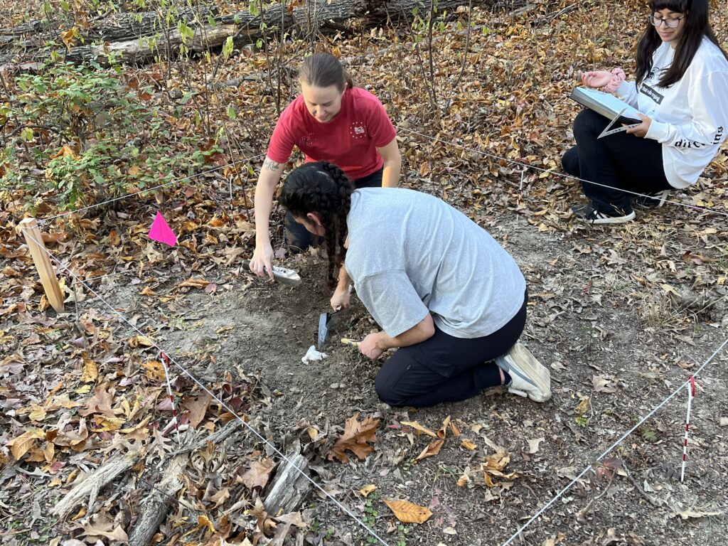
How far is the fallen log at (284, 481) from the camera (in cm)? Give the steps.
Edges: (301, 455), (271, 515)
Physical size: about 28.8 cm
Size in pixels = sqrt((301 - 271)^2 + (515 - 455)^2) = 67 px
Focal length: about 550 px
Depth = focal length * physical size / size in pixels = 550 * 28.8 / 67 = 236.4 cm
